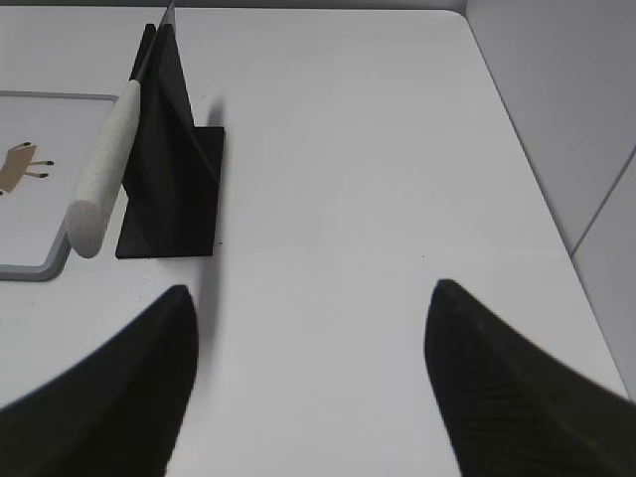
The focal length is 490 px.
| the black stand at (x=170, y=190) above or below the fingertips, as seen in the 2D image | above |
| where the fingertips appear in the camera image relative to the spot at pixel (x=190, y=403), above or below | above |
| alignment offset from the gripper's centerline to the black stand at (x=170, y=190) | 0.110 metres left, 0.065 metres down |
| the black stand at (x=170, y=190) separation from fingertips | 0.294 metres |
